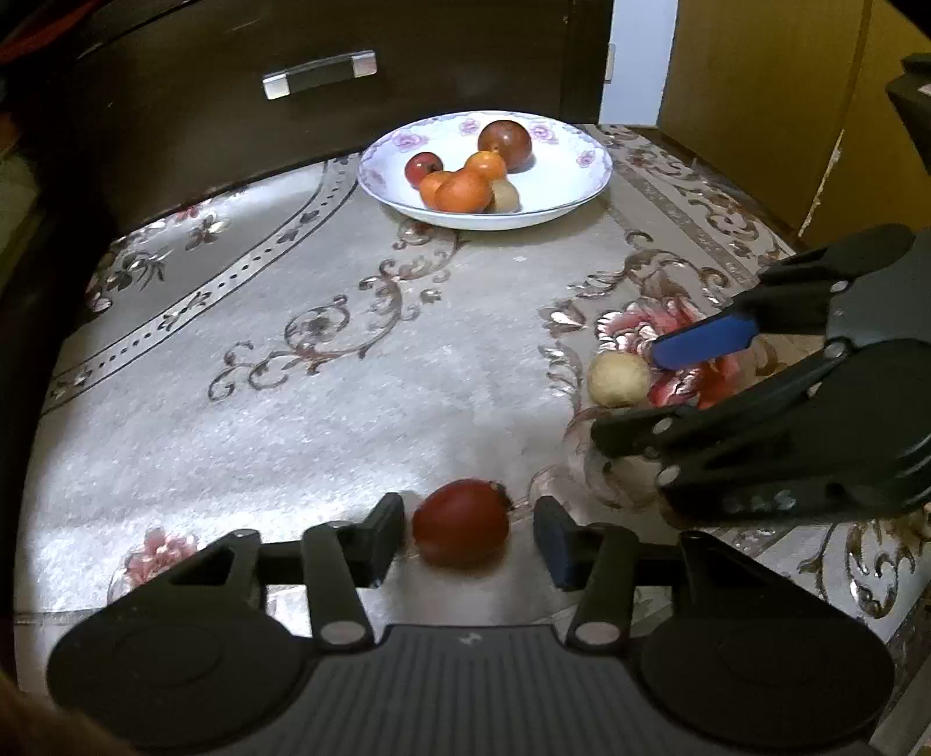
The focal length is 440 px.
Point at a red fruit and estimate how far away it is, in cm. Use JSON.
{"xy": [461, 522], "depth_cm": 13.6}
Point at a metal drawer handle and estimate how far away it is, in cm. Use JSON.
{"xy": [319, 74], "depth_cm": 24.6}
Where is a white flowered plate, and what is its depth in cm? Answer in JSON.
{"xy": [559, 192], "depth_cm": 27.8}
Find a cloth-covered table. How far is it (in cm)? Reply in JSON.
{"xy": [349, 407], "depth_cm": 19.4}
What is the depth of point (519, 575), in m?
0.15
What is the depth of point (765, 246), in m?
0.26
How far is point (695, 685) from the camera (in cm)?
4.4
